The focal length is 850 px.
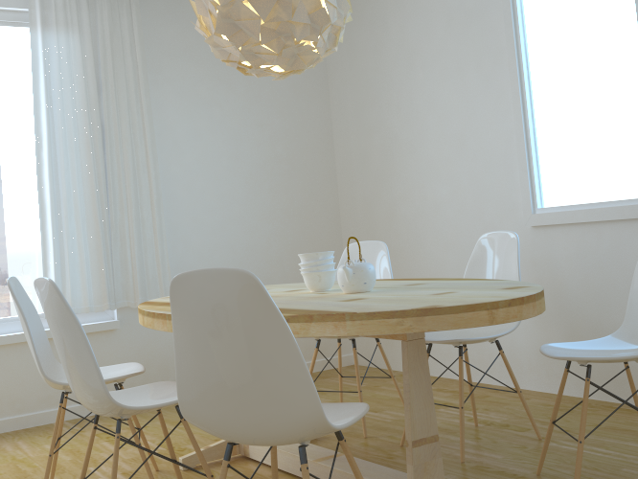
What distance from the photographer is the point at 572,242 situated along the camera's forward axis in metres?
4.35

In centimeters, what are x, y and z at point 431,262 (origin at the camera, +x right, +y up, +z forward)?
(71, -14, 534)

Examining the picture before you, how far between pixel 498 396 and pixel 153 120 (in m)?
2.74

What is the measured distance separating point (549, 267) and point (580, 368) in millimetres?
539

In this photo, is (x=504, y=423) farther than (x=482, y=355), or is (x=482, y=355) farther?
(x=482, y=355)

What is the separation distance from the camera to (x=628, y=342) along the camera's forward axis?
10.1 feet

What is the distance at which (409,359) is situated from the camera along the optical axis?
2.79m

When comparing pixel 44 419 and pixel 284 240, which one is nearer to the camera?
pixel 44 419

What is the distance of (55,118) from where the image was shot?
5102 mm

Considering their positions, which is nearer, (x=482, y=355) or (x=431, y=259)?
(x=482, y=355)

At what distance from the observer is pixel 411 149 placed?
17.8 feet

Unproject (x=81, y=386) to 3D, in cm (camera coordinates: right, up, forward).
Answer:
(-74, -46, 272)

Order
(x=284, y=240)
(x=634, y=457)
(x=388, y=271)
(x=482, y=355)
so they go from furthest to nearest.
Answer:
(x=284, y=240), (x=482, y=355), (x=388, y=271), (x=634, y=457)

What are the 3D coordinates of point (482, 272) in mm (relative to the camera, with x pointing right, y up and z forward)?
(756, -152, 3917)

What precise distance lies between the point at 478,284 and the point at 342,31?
3.77ft

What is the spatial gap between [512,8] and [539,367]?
196 cm

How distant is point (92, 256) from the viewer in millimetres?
5121

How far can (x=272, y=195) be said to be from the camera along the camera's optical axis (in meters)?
5.90

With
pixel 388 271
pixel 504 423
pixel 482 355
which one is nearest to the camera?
pixel 504 423

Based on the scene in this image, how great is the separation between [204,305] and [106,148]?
338cm

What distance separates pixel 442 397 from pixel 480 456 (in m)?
1.25

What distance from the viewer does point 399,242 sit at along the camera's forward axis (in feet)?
18.4

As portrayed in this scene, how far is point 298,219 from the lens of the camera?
19.7ft
